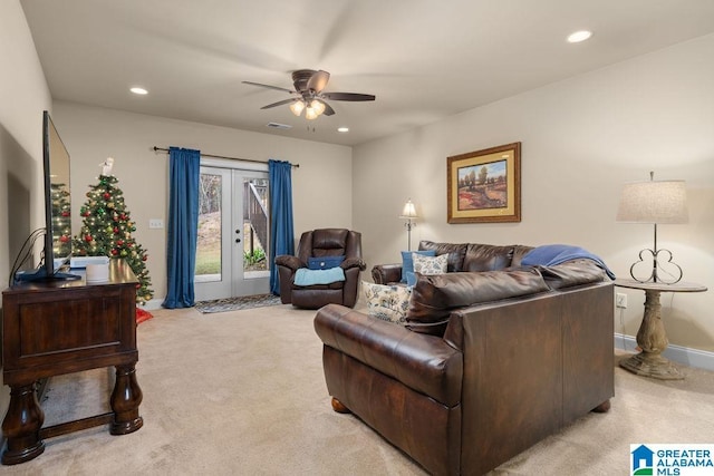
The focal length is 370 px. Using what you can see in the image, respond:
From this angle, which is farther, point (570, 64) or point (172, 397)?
point (570, 64)

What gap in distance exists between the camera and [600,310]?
211cm

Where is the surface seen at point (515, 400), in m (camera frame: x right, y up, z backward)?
(0.71, -0.73, -1.65)

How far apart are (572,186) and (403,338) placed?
2979mm

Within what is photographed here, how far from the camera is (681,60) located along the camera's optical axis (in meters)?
2.97

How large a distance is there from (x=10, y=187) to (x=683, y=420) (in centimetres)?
406

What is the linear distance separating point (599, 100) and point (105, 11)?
4.11m

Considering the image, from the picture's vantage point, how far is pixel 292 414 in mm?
2186

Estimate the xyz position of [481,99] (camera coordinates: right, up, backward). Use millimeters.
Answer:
(1439, 1601, -4281)

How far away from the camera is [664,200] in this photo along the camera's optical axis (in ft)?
8.61

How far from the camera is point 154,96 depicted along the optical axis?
13.7 feet

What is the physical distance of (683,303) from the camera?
3.01m

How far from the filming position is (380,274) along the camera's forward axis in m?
4.52

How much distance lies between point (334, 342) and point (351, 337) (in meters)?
0.22

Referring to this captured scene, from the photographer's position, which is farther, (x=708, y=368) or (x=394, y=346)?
(x=708, y=368)

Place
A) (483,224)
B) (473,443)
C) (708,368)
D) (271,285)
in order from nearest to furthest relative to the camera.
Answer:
1. (473,443)
2. (708,368)
3. (483,224)
4. (271,285)

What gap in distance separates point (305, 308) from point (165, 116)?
3190mm

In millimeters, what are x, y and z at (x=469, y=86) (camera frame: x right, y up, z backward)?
(1173, 1587, -3871)

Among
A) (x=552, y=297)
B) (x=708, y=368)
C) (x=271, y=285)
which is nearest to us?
(x=552, y=297)

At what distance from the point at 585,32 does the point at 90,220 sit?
4.93m

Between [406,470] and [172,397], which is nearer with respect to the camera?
[406,470]

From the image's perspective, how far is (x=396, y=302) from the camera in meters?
1.92

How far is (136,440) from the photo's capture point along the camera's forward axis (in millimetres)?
1929
